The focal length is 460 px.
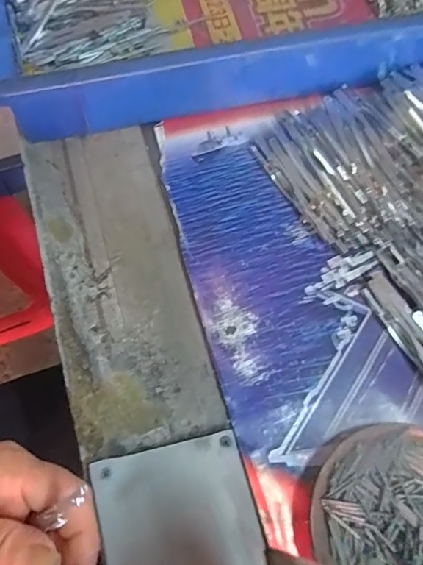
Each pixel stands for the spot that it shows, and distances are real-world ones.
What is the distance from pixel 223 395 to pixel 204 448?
0.037 metres

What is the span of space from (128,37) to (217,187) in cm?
16.7

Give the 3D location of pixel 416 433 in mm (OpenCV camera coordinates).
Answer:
(128, 96, 305)

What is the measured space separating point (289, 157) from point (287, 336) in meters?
0.144

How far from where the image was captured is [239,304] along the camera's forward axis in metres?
0.341

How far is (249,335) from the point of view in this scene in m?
0.332

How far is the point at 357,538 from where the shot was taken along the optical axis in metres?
0.284

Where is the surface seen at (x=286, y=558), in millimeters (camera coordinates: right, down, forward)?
(30, 114, 194)

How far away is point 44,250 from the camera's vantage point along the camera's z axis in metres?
0.344

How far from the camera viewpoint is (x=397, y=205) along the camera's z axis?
35.7cm

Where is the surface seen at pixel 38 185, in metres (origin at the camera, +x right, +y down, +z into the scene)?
(-0.142, -0.079, 0.363)

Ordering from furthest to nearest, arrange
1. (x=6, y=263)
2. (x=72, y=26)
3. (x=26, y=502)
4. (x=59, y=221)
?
(x=6, y=263)
(x=72, y=26)
(x=59, y=221)
(x=26, y=502)

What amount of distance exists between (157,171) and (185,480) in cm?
23.1

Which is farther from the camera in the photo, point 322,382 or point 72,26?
point 72,26

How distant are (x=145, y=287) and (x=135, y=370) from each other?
61 millimetres

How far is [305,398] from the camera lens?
0.321m

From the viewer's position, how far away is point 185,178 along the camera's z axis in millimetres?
374

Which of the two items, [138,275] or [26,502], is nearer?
[26,502]

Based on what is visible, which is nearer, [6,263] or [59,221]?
[59,221]

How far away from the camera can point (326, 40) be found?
34.3cm

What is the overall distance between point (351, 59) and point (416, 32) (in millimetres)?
47

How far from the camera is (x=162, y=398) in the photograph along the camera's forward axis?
31.4cm

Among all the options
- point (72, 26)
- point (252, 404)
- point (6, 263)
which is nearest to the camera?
point (252, 404)
